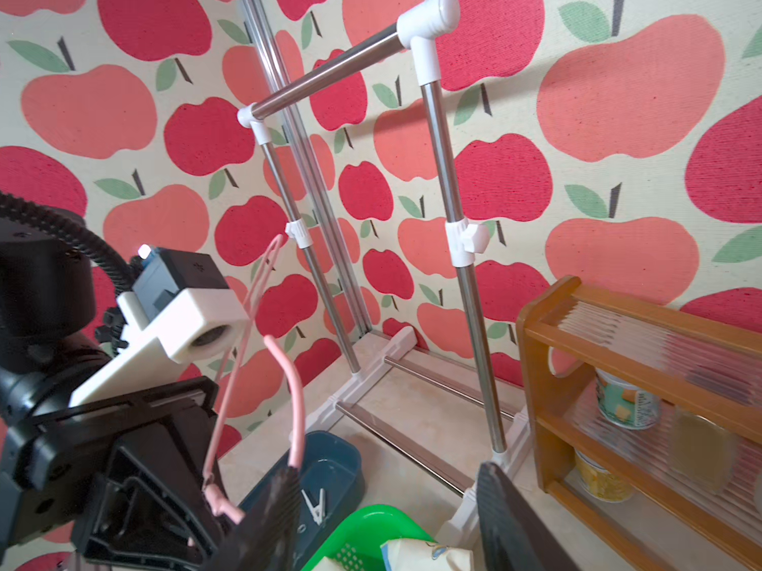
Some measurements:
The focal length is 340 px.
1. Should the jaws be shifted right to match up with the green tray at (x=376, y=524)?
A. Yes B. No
B
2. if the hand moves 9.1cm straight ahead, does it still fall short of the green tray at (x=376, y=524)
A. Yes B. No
A
